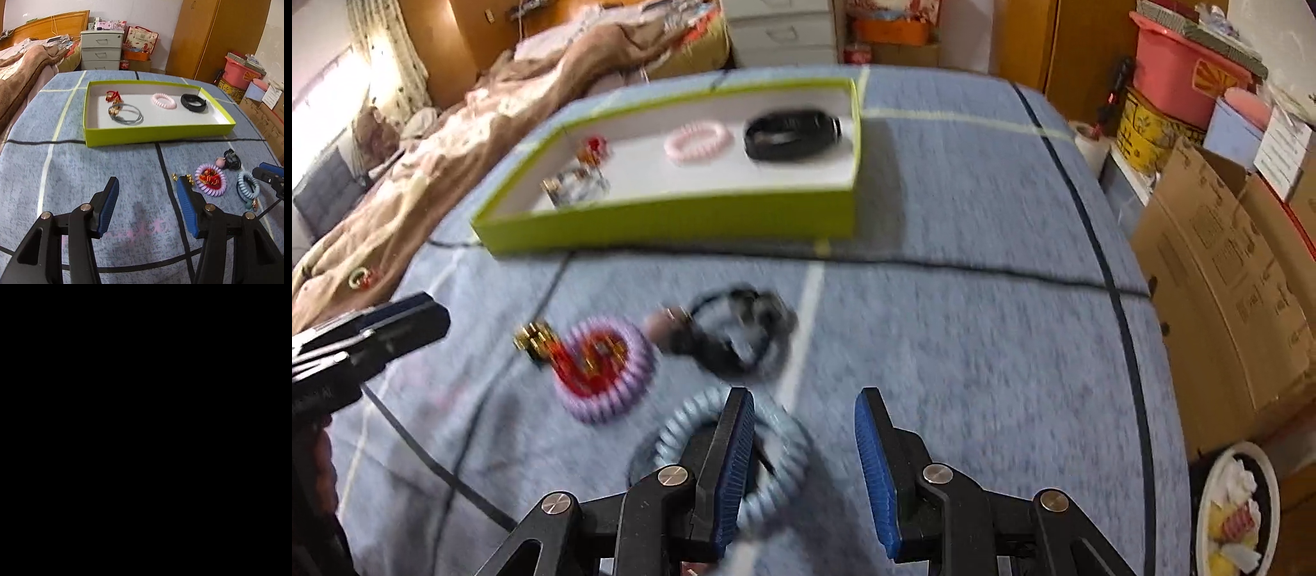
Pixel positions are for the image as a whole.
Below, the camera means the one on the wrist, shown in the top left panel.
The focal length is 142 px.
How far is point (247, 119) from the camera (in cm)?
35.1
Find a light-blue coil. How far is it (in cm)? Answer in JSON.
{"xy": [247, 188], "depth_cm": 18.5}
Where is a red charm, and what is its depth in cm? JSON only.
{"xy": [113, 95], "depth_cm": 26.6}
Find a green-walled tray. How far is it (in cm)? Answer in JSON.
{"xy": [158, 132], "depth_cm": 19.8}
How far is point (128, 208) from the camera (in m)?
0.142
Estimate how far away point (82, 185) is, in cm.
14.7
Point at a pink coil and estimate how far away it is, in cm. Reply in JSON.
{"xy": [163, 101], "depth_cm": 30.0}
